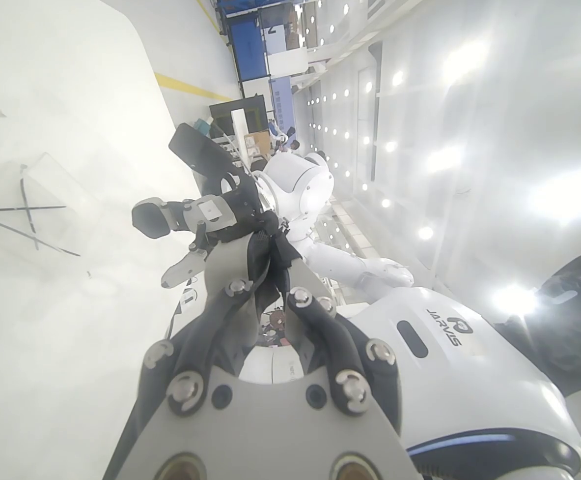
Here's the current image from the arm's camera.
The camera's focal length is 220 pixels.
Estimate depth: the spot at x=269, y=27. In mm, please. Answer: Roughly 4863 millimeters.
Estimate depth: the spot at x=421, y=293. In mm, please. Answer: Roughly 477 millimeters.
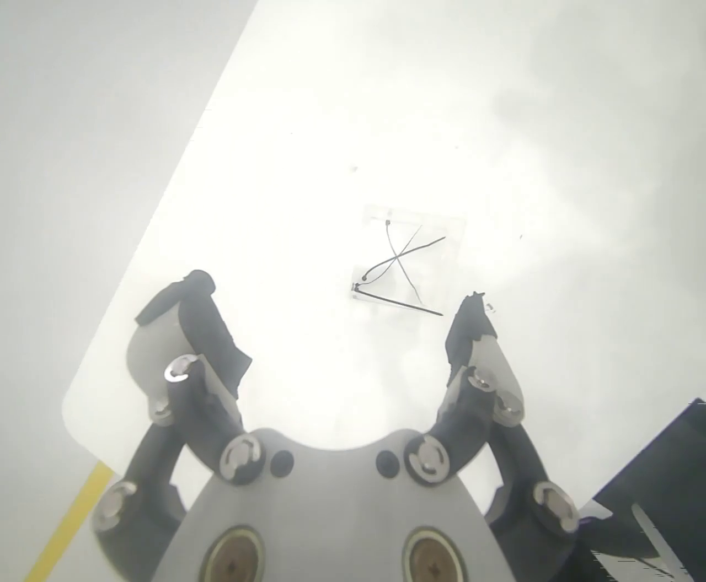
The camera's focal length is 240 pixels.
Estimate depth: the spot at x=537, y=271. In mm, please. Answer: Roughly 253 millimeters.
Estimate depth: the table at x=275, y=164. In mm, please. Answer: Roughly 281 millimeters.
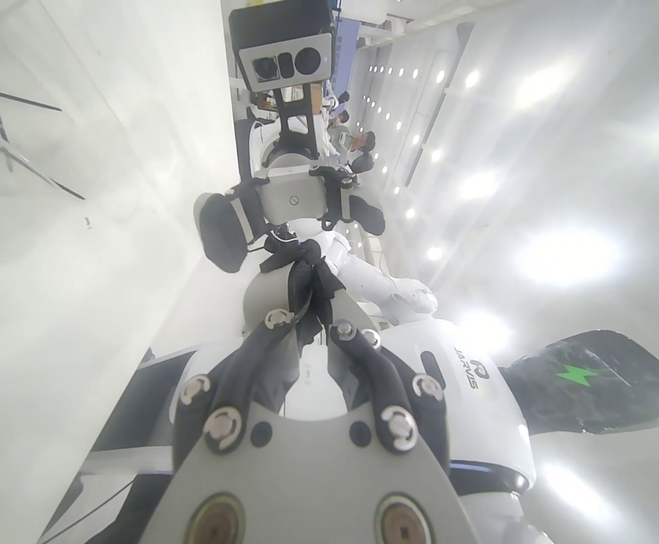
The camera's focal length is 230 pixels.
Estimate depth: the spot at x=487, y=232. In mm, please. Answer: Roughly 4441 millimeters.
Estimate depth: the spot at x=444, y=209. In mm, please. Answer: Roughly 5206 millimeters.
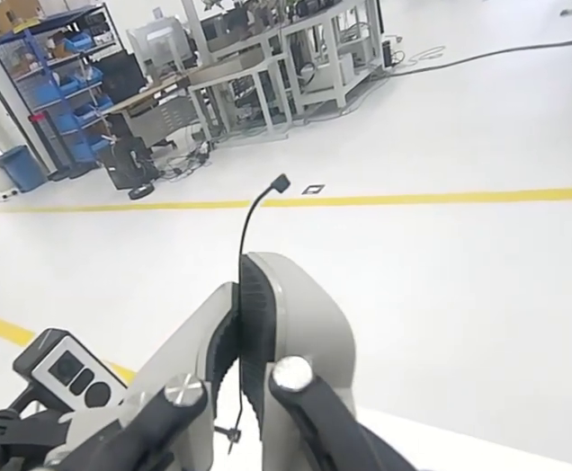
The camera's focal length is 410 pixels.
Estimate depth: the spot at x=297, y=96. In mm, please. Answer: Roughly 4028 millimeters.
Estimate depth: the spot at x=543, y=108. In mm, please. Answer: Roughly 2718 millimeters.
